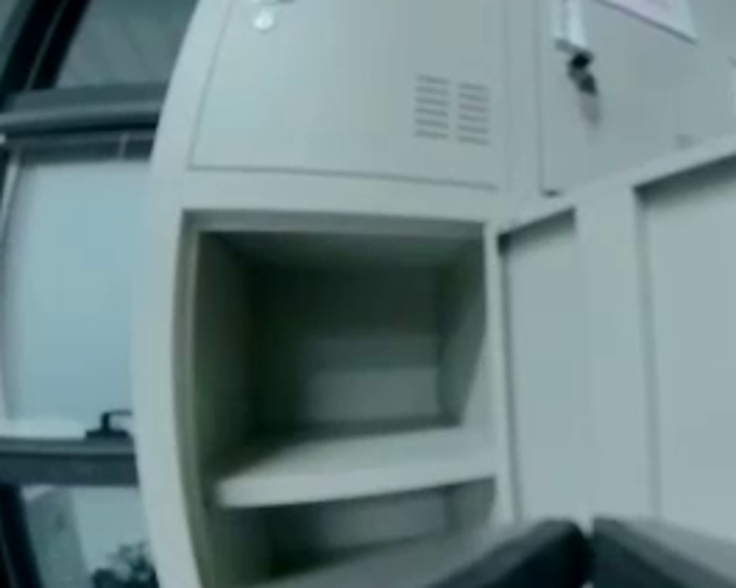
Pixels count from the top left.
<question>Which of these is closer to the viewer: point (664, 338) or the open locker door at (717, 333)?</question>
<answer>The open locker door at (717, 333).</answer>
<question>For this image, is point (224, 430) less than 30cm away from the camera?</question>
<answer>No.</answer>
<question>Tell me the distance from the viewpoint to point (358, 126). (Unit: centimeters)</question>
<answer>34.6cm.</answer>
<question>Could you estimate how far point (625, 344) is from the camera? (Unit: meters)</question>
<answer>0.209m.</answer>
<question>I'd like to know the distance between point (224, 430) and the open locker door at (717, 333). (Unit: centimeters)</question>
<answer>45.1cm.</answer>
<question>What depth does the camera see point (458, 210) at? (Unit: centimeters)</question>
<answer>33.7cm.</answer>
